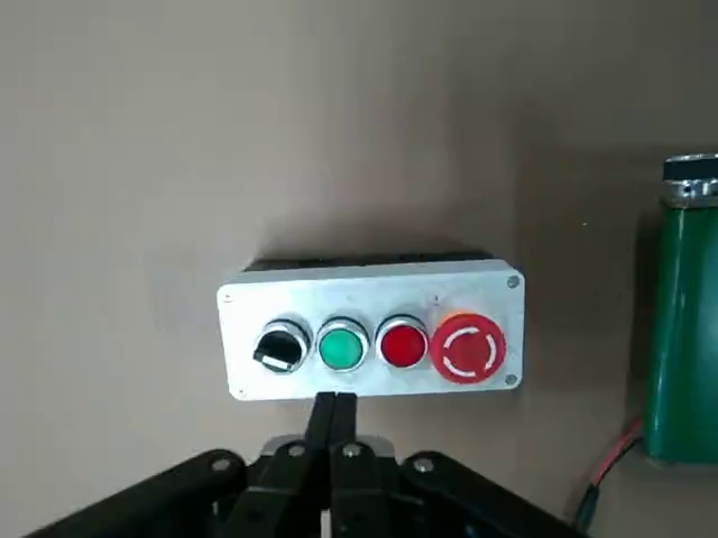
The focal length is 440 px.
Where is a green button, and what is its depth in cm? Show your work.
Location: (340, 348)
Opposite edges: (326, 334), (356, 364)
Size in pixels = √((356 − 326)² + (364 − 334)²) = 42 px
Physical size ≈ 2.3 cm
Depth = focal length × physical size / size in pixels = 440 × 2.3 / 42 = 24.1 cm
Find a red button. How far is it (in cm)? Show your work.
Location: (467, 348)
Opposite edges: (430, 349), (505, 349)
Size in pixels = 505 − 430 = 75 px
Physical size ≈ 3.8 cm
Depth = focal length × physical size / size in pixels = 440 × 3.8 / 75 = 22.3 cm
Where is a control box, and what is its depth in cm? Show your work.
Location: (415, 325)
Opposite edges: (221, 332), (523, 321)
Size in pixels = √((523 − 221)² + (332 − 321)²) = 302 px
Physical size ≈ 16.8 cm
Depth = focal length × physical size / size in pixels = 440 × 16.8 / 302 = 24.5 cm
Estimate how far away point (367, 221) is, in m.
0.296
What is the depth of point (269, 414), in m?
0.332
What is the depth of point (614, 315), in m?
0.304
